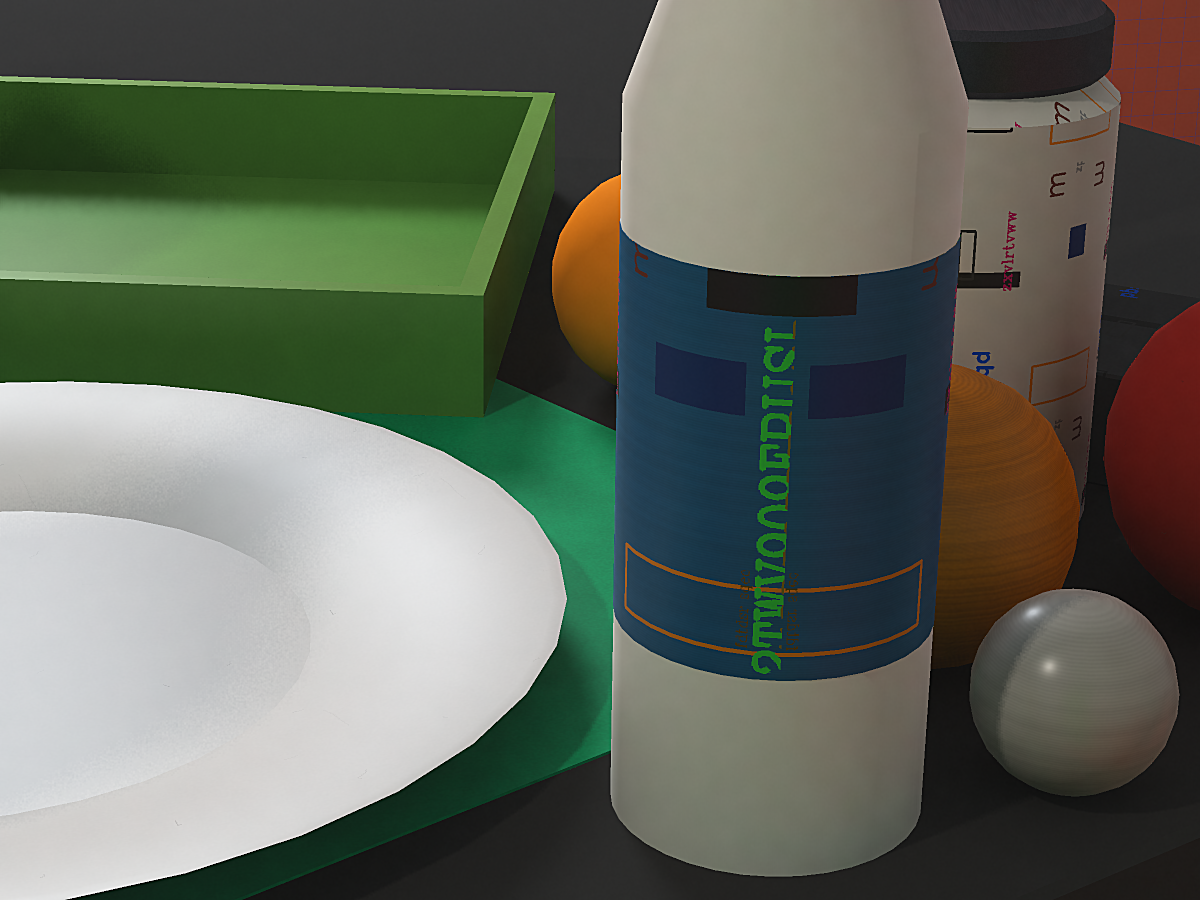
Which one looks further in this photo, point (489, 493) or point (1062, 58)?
point (489, 493)

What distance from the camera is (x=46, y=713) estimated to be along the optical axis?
0.514m

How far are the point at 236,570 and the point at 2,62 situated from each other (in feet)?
1.754

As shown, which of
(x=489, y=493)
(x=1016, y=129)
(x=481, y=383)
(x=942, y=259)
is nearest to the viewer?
(x=942, y=259)

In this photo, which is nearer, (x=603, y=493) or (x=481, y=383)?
(x=603, y=493)

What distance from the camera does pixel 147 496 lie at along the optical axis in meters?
0.612

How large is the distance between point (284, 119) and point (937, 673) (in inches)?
16.10

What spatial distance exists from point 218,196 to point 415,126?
71mm

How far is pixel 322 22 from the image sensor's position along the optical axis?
1.132 metres

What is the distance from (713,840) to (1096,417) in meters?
0.214

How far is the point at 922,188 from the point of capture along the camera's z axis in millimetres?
429

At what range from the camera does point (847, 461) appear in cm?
44.0

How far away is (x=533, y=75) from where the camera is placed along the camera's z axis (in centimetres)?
104.5

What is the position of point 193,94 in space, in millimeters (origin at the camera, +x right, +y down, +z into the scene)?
(-139, -121, 876)

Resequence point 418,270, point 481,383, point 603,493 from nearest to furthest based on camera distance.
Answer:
point 603,493
point 481,383
point 418,270

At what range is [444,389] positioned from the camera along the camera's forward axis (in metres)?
0.680

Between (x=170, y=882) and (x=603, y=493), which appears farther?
(x=603, y=493)

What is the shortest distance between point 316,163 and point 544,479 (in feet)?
0.901

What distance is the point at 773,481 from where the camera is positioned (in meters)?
0.440

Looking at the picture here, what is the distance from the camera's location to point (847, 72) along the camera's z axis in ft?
1.371

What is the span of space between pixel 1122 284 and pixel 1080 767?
13.57 inches

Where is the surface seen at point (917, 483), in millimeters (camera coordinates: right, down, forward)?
(56, 6, 451)

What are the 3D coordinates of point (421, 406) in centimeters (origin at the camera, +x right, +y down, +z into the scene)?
(-4.7, -1.2, 68.2)
